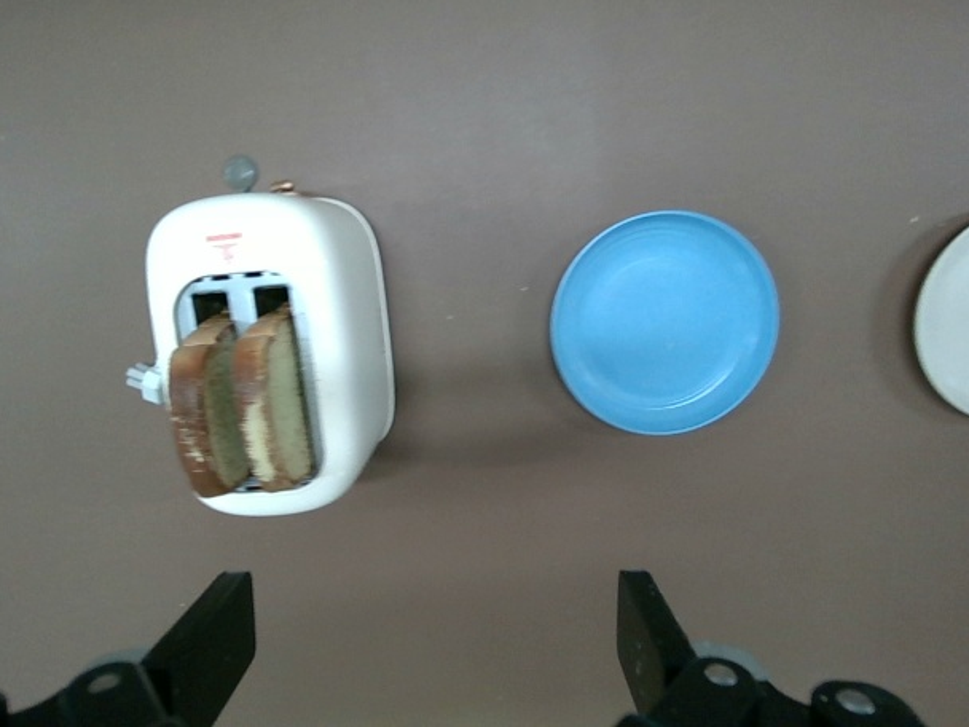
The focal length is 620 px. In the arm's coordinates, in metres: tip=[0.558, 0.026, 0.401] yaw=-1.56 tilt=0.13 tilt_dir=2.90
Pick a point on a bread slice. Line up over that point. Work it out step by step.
Bread slice: pixel (204, 415)
Going straight down, the gripper lands at: (480, 325)
Gap right in the image ≈ -0.155 m
Gap up in the image ≈ -0.013 m
Image right, in the arm's axes = (cos(yaw), sin(yaw)) = (cos(-1.56), sin(-1.56)) = (0.011, -1.000)
Image up, in the arm's axes = (-sin(yaw), cos(yaw)) = (1.000, 0.011)
Move = gap right × image right + gap up × image up = -0.155 × (0.011, -1.000) + (-0.013) × (1.000, 0.011) = (-0.015, 0.155) m
Target = tip + move = (0.558, 0.026) + (-0.015, 0.155) = (0.543, 0.181) m
Distance to move = √((-0.015)² + 0.155²) = 0.156 m
Already lined up (within 0.02 m)? 0.156 ≥ 0.02, so no
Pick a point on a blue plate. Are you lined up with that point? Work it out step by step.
Blue plate: pixel (665, 321)
Going straight down, the gripper lands at: (480, 325)
Gap right in the image ≈ 0.168 m
Gap up in the image ≈ 0.003 m
Image right, in the arm's axes = (cos(yaw), sin(yaw)) = (cos(-1.56), sin(-1.56)) = (0.011, -1.000)
Image up, in the arm's axes = (-sin(yaw), cos(yaw)) = (1.000, 0.011)
Move = gap right × image right + gap up × image up = 0.168 × (0.011, -1.000) + 0.003 × (1.000, 0.011) = (0.005, -0.168) m
Target = tip + move = (0.558, 0.026) + (0.005, -0.168) = (0.563, -0.142) m
Distance to move = √(0.005² + (-0.168)²) = 0.168 m
Lined up (within 0.02 m)? 0.168 ≥ 0.02, so no
